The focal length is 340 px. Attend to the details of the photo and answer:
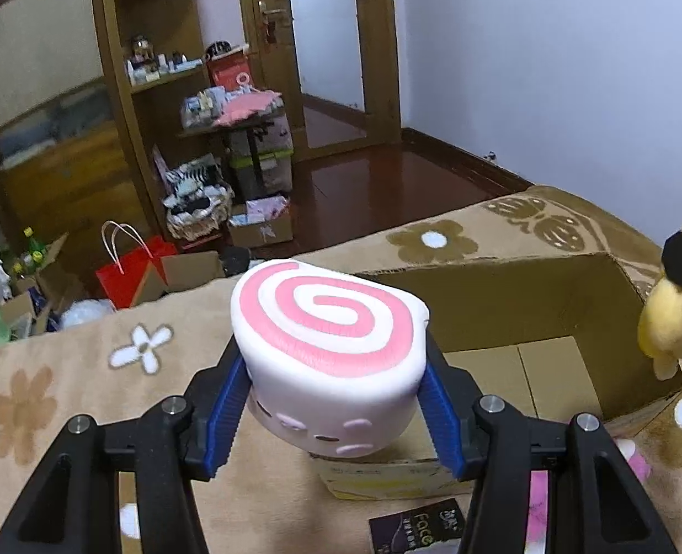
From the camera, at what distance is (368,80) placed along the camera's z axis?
6.030 feet

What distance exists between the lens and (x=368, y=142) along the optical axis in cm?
210.6

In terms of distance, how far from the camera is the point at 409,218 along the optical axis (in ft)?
4.721

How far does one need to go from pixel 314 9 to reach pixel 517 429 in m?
2.089

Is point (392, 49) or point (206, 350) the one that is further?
point (392, 49)

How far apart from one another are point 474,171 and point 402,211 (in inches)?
22.26

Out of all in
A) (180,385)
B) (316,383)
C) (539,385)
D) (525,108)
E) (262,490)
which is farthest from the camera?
(525,108)

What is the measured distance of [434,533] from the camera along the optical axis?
172 mm

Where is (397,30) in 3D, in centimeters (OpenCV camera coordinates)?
(36.3, -152.5, 169.4)

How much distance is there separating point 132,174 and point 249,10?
1.062 metres

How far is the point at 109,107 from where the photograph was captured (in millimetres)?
935

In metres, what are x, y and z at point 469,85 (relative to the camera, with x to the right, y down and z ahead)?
(0.675, -0.973, 1.464)

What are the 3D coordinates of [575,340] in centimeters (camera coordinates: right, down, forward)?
(24.1, 7.0, 28.6)

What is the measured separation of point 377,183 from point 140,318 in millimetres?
1510

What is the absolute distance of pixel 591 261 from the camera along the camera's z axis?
0.233 m

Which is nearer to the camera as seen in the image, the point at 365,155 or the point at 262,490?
the point at 262,490

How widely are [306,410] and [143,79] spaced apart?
1281 millimetres

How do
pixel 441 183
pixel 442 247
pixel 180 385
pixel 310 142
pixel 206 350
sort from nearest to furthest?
pixel 180 385
pixel 206 350
pixel 442 247
pixel 441 183
pixel 310 142

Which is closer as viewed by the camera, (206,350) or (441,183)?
(206,350)

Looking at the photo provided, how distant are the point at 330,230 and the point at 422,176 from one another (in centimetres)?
70.8

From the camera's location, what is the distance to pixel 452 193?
1595mm

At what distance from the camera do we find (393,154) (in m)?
2.033

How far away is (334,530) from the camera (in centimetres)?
20.4
